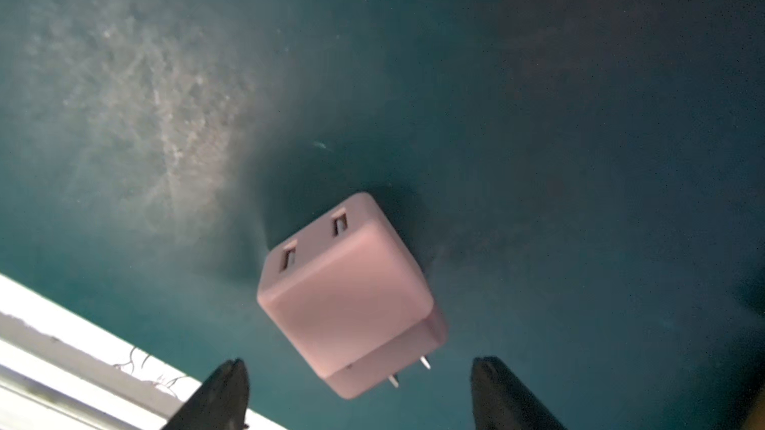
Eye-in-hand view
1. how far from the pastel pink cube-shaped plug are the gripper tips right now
28 millimetres
